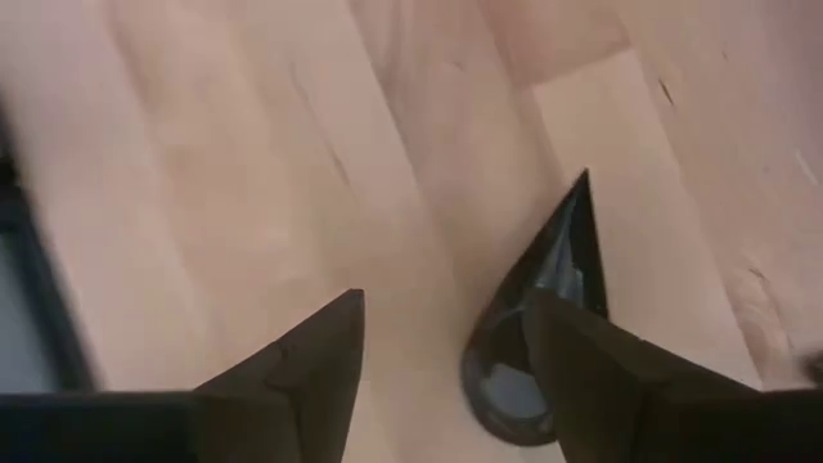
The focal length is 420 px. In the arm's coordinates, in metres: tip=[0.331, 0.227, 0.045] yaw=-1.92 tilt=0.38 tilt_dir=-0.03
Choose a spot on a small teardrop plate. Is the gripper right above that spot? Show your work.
Small teardrop plate: pixel (554, 278)
Where the gripper would land: (451, 283)
Gap right in the image ≈ 0.036 m
Gap up in the image ≈ 0.004 m
Image right, in the arm's axes = (cos(yaw), sin(yaw)) = (cos(-1.92), sin(-1.92)) = (-0.342, -0.940)
Image up, in the arm's axes = (-sin(yaw), cos(yaw)) = (0.940, -0.342)
Move = gap right × image right + gap up × image up = 0.036 × (-0.342, -0.940) + 0.004 × (0.940, -0.342) = (-0.009, -0.035) m
Goal = tip + move = (0.331, 0.227) + (-0.009, -0.035) = (0.322, 0.192) m
Distance to move = √((-0.009)² + (-0.035)²) = 0.036 m
Lined up (within 0.02 m)? 0.036 ≥ 0.02, so no
